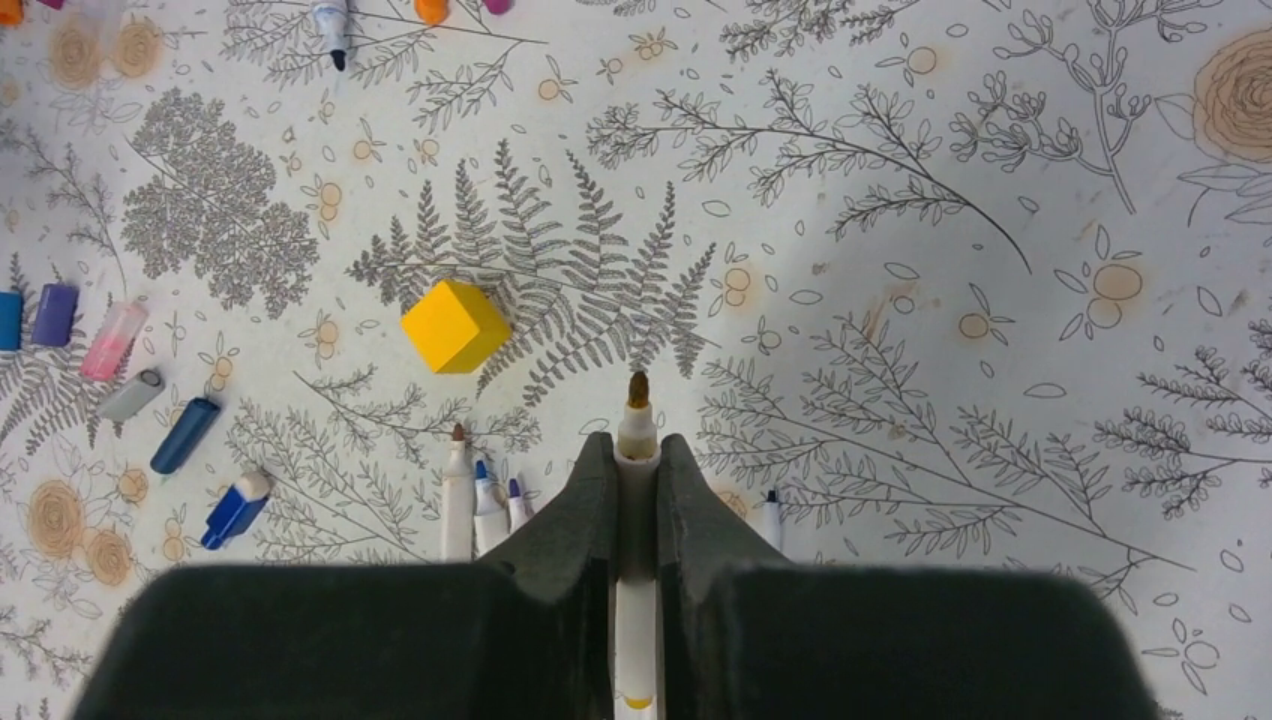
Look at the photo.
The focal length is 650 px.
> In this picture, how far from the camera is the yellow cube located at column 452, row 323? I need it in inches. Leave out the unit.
9
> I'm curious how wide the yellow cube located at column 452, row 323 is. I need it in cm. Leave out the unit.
3
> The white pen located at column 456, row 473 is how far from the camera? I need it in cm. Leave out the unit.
25
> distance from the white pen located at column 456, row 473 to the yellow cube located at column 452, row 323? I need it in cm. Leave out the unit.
6
